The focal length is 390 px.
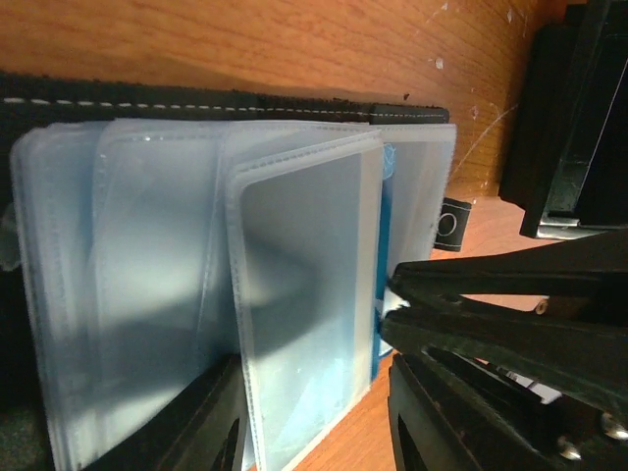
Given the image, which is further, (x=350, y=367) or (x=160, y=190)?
(x=350, y=367)

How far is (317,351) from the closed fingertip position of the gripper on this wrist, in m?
0.01

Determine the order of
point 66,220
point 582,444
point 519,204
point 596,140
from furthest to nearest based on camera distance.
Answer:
point 519,204 → point 596,140 → point 582,444 → point 66,220

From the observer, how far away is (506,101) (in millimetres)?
207

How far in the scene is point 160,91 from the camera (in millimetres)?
68

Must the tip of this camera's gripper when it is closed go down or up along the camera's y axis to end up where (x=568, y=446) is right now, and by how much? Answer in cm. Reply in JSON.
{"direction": "down", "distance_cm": 2.7}

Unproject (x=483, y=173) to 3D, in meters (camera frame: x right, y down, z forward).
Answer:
(0.097, -0.036, 0.214)

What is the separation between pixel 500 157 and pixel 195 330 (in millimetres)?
217

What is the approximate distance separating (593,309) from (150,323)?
0.413ft

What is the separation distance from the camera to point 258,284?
0.08m

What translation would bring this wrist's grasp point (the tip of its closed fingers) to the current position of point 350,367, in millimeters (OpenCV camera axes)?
(11, 7, 28)

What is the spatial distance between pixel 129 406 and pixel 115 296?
0.076 feet

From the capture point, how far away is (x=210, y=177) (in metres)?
0.07

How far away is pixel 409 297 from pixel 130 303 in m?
0.10

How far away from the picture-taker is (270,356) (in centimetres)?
9.3

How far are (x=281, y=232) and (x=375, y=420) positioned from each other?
163 mm

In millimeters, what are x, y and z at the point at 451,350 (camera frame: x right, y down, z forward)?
(43, 35, 116)

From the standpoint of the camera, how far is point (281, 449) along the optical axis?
0.348ft

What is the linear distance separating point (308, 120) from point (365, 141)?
0.02m

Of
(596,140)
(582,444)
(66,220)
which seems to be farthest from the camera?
(596,140)

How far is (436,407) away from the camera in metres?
0.07

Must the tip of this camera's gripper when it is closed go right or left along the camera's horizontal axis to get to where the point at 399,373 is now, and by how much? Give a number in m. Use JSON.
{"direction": "right", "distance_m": 0.019}

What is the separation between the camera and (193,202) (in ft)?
0.22

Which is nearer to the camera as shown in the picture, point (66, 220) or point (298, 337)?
point (66, 220)

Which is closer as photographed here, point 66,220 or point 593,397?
point 66,220

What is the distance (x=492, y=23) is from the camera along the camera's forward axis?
0.16m

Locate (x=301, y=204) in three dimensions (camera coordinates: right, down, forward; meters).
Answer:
(-0.002, -0.007, 0.087)
